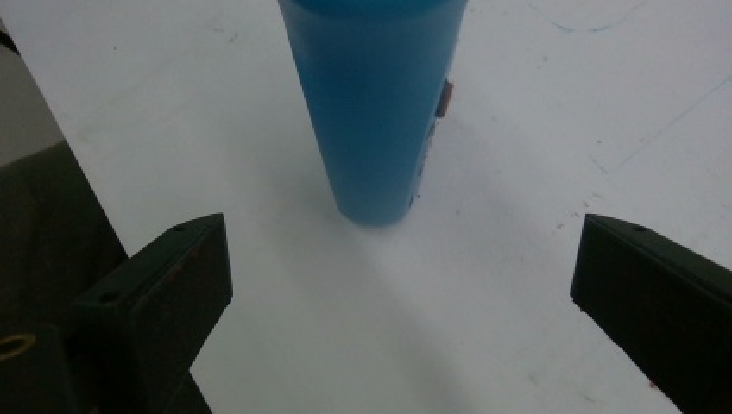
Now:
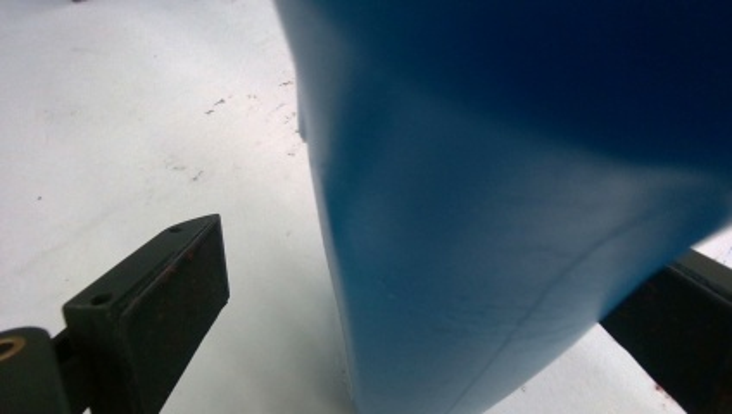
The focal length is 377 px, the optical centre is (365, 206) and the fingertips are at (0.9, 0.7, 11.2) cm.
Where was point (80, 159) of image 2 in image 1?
[140, 16]
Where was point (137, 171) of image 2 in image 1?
[186, 31]
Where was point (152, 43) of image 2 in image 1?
out of view
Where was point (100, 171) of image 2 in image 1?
[157, 28]
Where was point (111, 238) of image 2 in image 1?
[171, 84]
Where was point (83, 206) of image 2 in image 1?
[148, 56]
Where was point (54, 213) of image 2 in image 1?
[127, 58]
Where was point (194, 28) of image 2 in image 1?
out of view
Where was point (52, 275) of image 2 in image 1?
[131, 107]
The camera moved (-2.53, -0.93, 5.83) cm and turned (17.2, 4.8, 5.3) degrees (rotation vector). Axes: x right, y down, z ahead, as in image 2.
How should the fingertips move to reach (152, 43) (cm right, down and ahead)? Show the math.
Match in image 1: out of view, so can't triangulate
Depth ≈ 27.3 cm
Right of the camera ≈ -15.6 cm
Down from the camera ≈ -11.9 cm
From the fingertips = (right, down, depth) − fingertips = (-15.6, -11.9, 27.3) − (0.9, 0.7, 11.2) = (-16.5, -12.6, 16.1) cm
Between the fingers? no
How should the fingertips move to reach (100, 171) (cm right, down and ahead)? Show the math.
Match in image 1: (157, 28)
Lens distortion: small
With the camera's turn undone = (157, 28) rotated by (-17.2, -4.8, -5.3) degrees = (123, 167)
Shift in x = 123 − 100 = 23 px
Pixels from centre = 123 − 365 = -242 px
Depth = (focal length × move right − pixels from centre × move ahead) ÷ shift = (377 × (-2.53) − (-242) × 5.83) ÷ 23 = (-953.81 − (-1410.86)) ÷ 23 = 457.05 ÷ 23 = 19.9 cm
Right of the camera = (x − centre x) × depth ÷ focal length = (100 − 365) × 19.9 ÷ 377 = -14.0 cm
Down from the camera = (y − centre y) × depth ÷ focal length = (171 − 206) × 19.9 ÷ 377 = -1.8 cm
From the fingertips = (right, down, depth) − fingertips = (-14.0, -1.8, 19.9) − (0.9, 0.7, 11.2) = (-14.9, -2.5, 8.7) cm
Between the fingers? no
